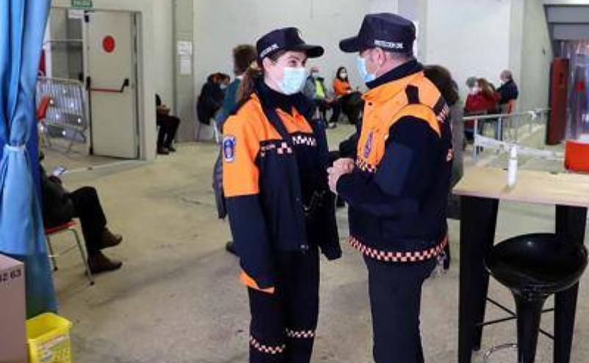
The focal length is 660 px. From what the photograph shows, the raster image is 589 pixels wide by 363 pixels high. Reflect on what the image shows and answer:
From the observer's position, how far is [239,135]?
2.30 metres

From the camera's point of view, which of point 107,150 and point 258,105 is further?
point 107,150

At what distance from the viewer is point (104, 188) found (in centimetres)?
680

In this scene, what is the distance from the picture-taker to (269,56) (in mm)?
2378

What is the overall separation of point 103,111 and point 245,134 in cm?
659

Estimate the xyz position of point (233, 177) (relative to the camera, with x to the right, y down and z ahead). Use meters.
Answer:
(-0.21, -0.02, 2.28)

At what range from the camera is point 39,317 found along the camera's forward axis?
3247mm

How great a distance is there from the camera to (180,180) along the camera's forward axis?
7279 mm

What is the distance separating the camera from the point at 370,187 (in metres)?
2.12

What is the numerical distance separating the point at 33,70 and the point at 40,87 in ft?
22.1

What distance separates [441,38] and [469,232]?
430 inches

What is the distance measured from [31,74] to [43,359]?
1.28 m

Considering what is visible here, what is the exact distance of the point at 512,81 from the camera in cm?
1126

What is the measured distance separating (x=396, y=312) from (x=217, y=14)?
28.3ft

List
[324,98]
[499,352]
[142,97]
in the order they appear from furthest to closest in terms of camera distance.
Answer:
[324,98], [142,97], [499,352]

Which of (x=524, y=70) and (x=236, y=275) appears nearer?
(x=236, y=275)

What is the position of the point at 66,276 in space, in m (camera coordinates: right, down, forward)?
(-1.44, 0.60, 4.36)

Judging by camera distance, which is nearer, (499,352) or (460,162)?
(499,352)

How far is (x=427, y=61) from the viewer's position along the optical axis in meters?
12.8

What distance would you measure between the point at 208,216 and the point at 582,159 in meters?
3.64

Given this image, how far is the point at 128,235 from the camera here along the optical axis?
17.2ft

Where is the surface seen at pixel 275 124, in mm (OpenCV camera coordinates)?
(-68, -204, 2365)

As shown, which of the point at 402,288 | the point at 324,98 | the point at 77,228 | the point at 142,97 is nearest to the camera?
the point at 402,288
